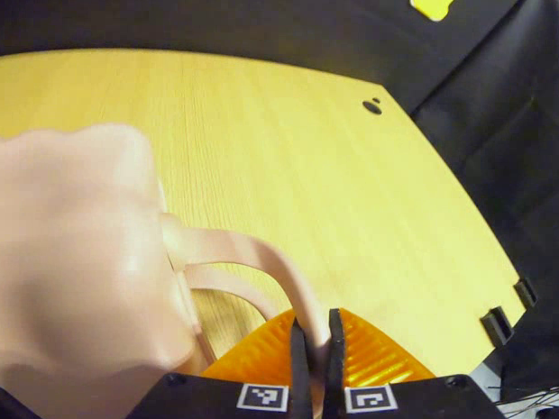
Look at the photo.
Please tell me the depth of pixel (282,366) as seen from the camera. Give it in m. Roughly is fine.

0.09 m

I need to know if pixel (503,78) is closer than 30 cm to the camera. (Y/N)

N

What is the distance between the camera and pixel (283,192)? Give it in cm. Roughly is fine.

39 cm

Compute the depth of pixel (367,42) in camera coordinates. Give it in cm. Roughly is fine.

53 cm

